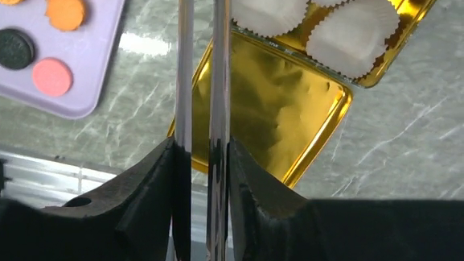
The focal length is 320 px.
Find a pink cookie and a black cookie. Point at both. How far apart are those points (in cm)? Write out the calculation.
Pink cookie: pixel (51, 76), depth: about 36.1 cm
Black cookie: pixel (10, 47), depth: about 34.2 cm
Offset across the image: about 4.7 cm
Depth offset = 36.1 - 34.2 = 1.9 cm
Total distance = sqrt(offset across the image^2 + depth offset^2) = sqrt(4.7^2 + 1.9^2) = 5.1 cm
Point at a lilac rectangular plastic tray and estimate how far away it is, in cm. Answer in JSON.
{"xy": [84, 48], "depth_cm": 35.2}
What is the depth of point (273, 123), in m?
0.385
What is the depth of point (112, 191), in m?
0.084
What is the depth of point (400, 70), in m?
0.355
